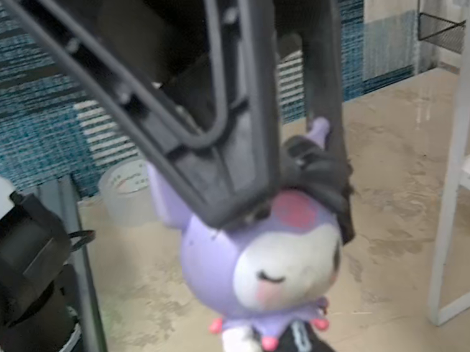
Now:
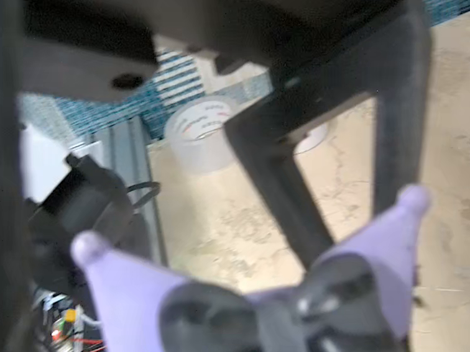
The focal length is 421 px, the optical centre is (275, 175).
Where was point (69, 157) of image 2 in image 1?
[14, 195]
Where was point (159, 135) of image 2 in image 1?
[89, 193]
